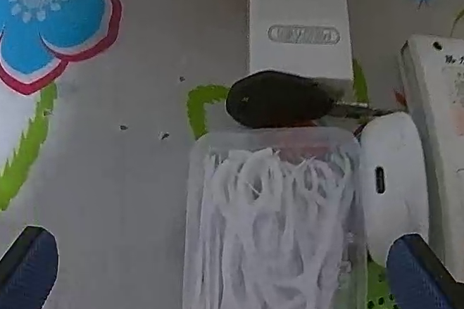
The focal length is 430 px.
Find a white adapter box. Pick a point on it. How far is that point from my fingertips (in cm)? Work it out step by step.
Where the fingertips would meet: pixel (218, 223), depth ≈ 13.1 cm
White adapter box: pixel (298, 15), depth ≈ 15.9 cm
Ahead = object depth − fingertip depth = 15.9 − 13.1 = 2.8 cm
Right of the fingertips ≈ 3.0 cm
Down from the fingertips ≈ -7.1 cm
Distance = √(ahead² + right² + down²) = √(2.8² + 3.0² + (-7.1)²) = 8.2 cm
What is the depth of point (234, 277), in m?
0.132
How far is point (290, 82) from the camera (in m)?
0.151
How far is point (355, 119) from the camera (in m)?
0.171
